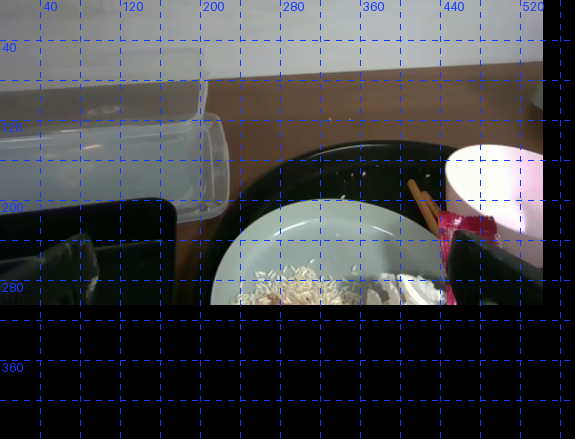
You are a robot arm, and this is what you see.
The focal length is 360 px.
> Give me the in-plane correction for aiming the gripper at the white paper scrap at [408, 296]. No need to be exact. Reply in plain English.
In the plane perpendicular to the gripper's axis, the tool must move to align with the white paper scrap at [408, 296] by 3in right and 5in down.
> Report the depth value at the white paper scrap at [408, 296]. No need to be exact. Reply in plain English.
The white paper scrap at [408, 296] is at a depth of 9in.
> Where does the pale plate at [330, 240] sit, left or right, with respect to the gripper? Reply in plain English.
Relative to the end effector, the pale plate at [330, 240] falls on the right.
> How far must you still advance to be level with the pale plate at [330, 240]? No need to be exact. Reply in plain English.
The forward distance from the fingertips along the gripper's axis to the pale plate at [330, 240] is 6in.
